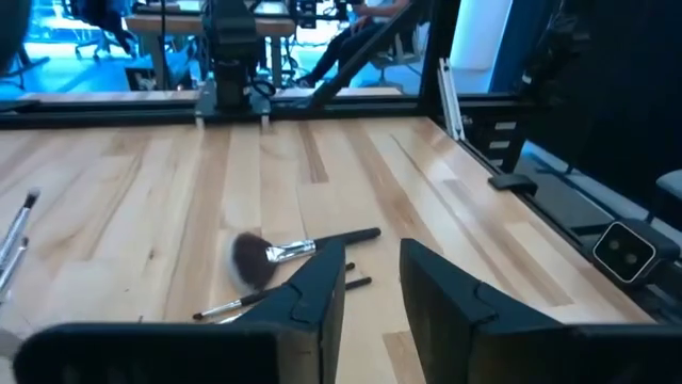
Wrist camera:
### lateral offset of the fluffy-headed brush at (272, 254) from the gripper fingers?
left: 0.078 meters

### How much further along its pointing direction must the tool tip go to reach the level of the fluffy-headed brush at (272, 254)?
0.192 meters

